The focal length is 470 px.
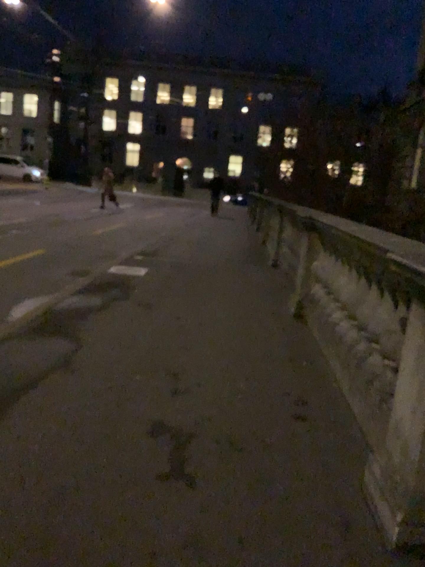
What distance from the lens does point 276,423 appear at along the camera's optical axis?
2.66m

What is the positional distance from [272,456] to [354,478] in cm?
39

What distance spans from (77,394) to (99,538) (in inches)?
47.5

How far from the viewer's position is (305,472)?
222 centimetres

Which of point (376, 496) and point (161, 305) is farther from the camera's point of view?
point (161, 305)

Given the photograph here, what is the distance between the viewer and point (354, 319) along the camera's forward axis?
3.22 meters

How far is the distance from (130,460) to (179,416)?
50 cm

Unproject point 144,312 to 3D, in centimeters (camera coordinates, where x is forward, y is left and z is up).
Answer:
(466, 67, -34)

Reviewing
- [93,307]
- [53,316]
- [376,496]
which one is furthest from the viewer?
[93,307]

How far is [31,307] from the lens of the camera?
4730 millimetres

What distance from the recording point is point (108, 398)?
2809mm

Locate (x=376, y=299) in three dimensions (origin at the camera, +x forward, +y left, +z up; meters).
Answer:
(2.85, -0.99, -0.13)

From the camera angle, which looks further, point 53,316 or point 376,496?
point 53,316

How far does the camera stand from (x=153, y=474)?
2.11 meters

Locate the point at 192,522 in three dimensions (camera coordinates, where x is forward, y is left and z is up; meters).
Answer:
(1.84, 0.07, -0.95)

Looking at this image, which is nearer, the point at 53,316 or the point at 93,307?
the point at 53,316

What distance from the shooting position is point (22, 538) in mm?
1702

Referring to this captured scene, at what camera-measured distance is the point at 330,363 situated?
3.47 meters

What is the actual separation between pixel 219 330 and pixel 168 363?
0.92m

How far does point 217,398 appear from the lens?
9.57 feet

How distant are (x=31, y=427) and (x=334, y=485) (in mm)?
1519

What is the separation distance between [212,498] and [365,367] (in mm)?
1285

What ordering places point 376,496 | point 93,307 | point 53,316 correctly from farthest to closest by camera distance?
point 93,307 → point 53,316 → point 376,496
